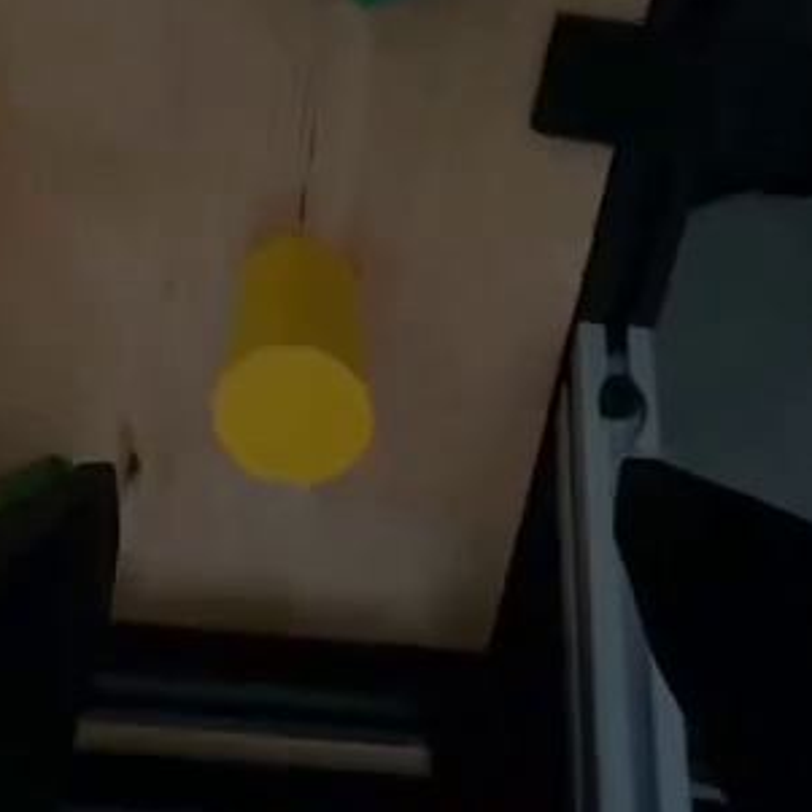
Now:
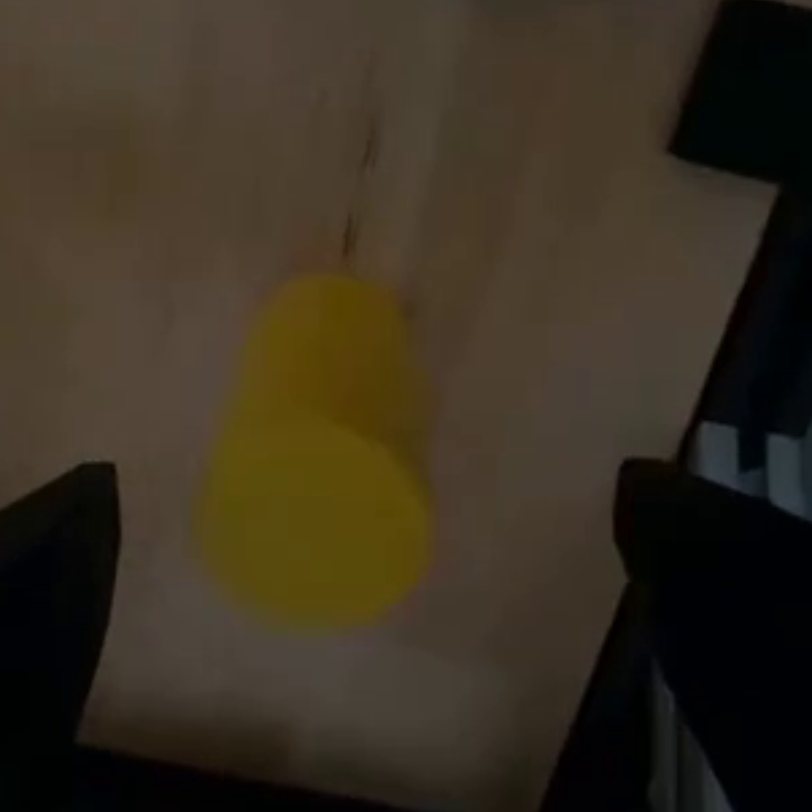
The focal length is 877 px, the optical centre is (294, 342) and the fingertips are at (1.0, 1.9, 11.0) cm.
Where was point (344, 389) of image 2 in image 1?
[307, 318]
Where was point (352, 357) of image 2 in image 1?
[311, 299]
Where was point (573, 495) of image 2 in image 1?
[489, 383]
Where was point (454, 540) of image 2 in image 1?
[402, 426]
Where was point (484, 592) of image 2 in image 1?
[428, 463]
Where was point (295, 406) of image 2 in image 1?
[276, 337]
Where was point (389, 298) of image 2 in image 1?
[336, 248]
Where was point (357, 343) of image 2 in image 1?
[314, 289]
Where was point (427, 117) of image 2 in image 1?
[351, 117]
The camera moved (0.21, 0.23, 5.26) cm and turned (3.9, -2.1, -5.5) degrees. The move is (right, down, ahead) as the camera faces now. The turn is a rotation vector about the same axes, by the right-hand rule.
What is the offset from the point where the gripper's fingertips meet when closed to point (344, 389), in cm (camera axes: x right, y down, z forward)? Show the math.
Match in image 1: (307, 318)
Lens distortion: small
With the camera's turn undone = (307, 318) rotated by (-3.9, 2.1, 5.5) degrees = (339, 381)
Shift in y = 381 − 389 = -8 px, too small to triangulate
Depth ≈ 10.7 cm
Right of the camera = (x − centre x) × depth ÷ focal length = (344 − 294) × 10.7 ÷ 877 = 0.6 cm
Down from the camera = (y − centre y) × depth ÷ focal length = (389 − 342) × 10.7 ÷ 877 = 0.6 cm
From the fingertips = (right, down, depth) − fingertips = (0.6, 0.6, 10.7) − (1.0, 1.9, 11.0) = (-0.4, -1.3, -0.3) cm
Between the fingers? maybe
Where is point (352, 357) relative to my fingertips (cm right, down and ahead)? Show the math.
Match in image 1: (311, 299)
Lens distortion: small
With the camera's turn undone = (311, 299) rotated by (-3.9, 2.1, 5.5) degrees = (344, 362)
Shift in x = 344 − 352 = -8 px, too small to triangulate
Depth ≈ 11.7 cm
Right of the camera = (x − centre x) × depth ÷ focal length = (352 − 294) × 11.7 ÷ 877 = 0.8 cm
Down from the camera = (y − centre y) × depth ÷ focal length = (357 − 342) × 11.7 ÷ 877 = 0.2 cm
From the fingertips = (right, down, depth) − fingertips = (0.8, 0.2, 11.7) − (1.0, 1.9, 11.0) = (-0.2, -1.7, 0.7) cm
Between the fingers? maybe
